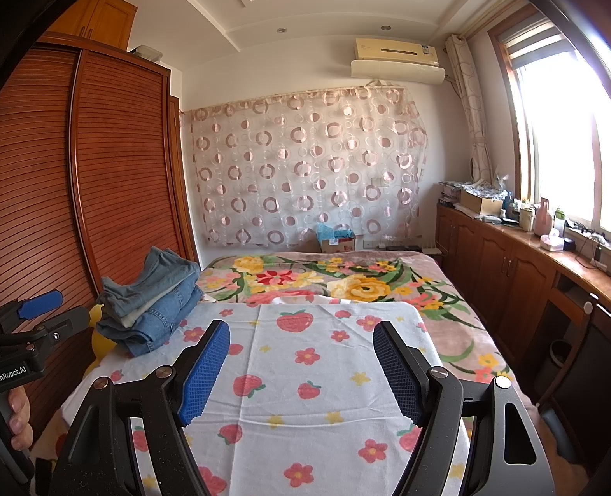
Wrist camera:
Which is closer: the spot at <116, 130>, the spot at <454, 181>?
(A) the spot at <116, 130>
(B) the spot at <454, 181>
A

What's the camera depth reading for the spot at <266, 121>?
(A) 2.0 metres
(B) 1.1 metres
A

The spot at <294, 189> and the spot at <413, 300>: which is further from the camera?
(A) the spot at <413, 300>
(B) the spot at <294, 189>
B

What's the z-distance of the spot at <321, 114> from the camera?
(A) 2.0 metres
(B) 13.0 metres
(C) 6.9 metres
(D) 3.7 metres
A

